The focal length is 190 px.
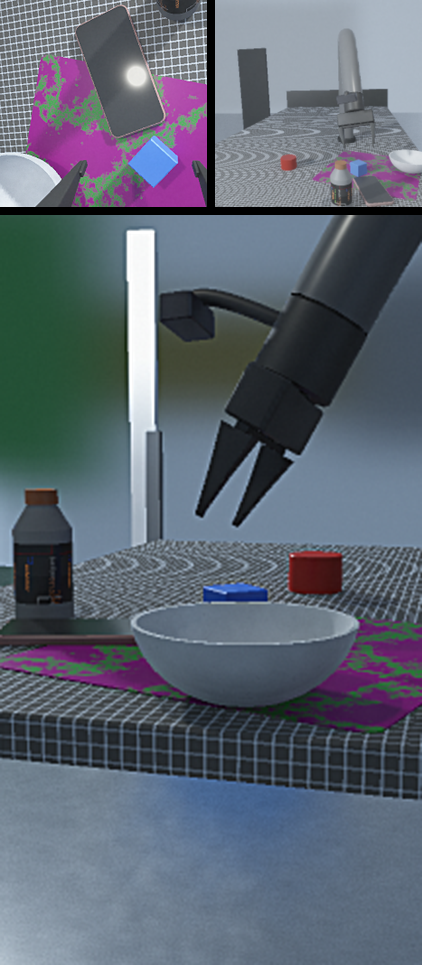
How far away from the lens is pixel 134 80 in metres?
0.24

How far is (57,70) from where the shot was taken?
29.2 centimetres

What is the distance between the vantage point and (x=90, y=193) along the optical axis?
26.3cm

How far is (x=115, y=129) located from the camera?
247mm

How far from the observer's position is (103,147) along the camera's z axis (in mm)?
260
